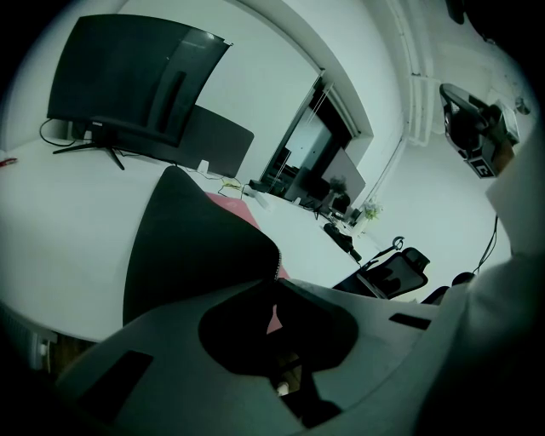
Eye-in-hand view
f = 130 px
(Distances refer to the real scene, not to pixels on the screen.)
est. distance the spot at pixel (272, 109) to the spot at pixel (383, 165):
2076 mm
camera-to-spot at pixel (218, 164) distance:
553 mm
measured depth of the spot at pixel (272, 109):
684 mm
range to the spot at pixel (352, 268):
495 mm
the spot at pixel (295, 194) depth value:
901 mm
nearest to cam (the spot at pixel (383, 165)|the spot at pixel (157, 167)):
the spot at pixel (157, 167)
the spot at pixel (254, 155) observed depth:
829 mm
